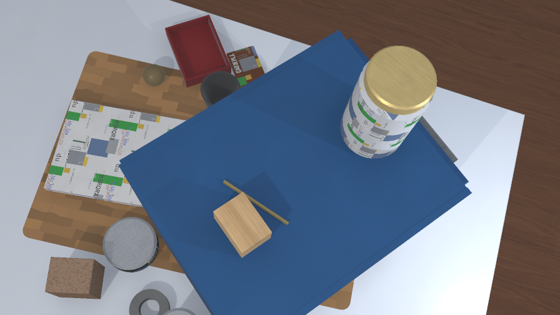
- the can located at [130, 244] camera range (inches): 36.3
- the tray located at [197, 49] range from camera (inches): 42.6
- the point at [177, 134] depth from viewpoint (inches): 24.7
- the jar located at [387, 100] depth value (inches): 20.2
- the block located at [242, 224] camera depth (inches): 22.5
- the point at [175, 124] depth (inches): 40.2
